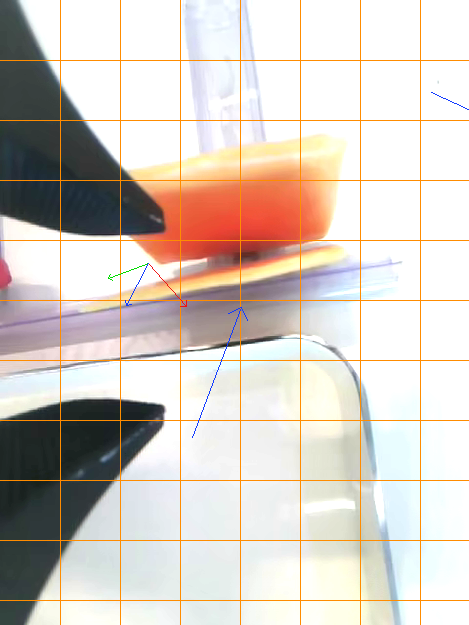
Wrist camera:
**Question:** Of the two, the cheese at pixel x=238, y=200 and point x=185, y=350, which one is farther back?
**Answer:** point x=185, y=350

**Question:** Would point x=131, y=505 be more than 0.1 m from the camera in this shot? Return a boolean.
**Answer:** True

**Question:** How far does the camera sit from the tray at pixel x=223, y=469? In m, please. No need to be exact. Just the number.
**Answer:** 0.22

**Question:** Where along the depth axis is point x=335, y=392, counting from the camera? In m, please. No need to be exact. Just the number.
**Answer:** 0.22

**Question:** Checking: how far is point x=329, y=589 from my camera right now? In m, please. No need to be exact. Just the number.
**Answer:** 0.21

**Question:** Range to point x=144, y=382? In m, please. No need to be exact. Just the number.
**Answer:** 0.24

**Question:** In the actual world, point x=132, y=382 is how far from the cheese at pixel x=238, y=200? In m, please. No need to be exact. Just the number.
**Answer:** 0.12

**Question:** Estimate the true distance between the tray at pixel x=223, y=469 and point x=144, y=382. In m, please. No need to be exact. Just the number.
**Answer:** 0.06

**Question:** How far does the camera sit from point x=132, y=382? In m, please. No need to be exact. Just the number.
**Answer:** 0.24

